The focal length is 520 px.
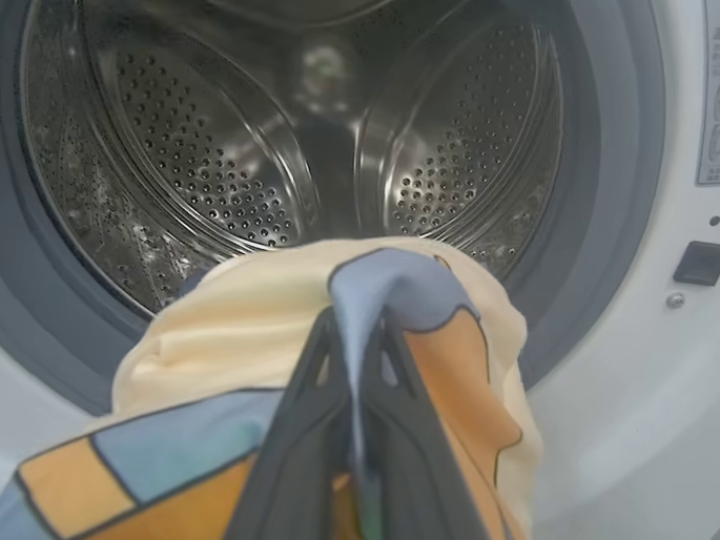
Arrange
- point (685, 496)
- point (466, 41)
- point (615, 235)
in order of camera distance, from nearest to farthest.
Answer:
1. point (615, 235)
2. point (685, 496)
3. point (466, 41)

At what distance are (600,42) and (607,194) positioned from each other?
0.213ft

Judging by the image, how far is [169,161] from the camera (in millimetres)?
558

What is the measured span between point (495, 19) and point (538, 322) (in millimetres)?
319

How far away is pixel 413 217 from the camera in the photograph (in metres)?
0.58

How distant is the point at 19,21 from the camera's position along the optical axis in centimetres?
20.6

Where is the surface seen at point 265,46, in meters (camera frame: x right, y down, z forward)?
(-0.089, -0.211, 0.477)

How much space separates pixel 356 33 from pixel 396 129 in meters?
0.10

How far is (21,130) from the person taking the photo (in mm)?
244

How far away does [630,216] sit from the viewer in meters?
0.22

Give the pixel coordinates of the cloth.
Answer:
(244,335)

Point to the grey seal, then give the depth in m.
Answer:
(611, 123), 0.200 m

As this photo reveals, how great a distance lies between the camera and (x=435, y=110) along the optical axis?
1.672 ft

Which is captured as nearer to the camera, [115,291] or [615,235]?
[615,235]

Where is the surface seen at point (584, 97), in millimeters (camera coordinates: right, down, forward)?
(91, -69, 202)

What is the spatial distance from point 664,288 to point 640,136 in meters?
0.08

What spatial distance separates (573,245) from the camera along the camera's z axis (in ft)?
0.78

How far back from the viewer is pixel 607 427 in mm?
288

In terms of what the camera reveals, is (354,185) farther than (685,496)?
Yes
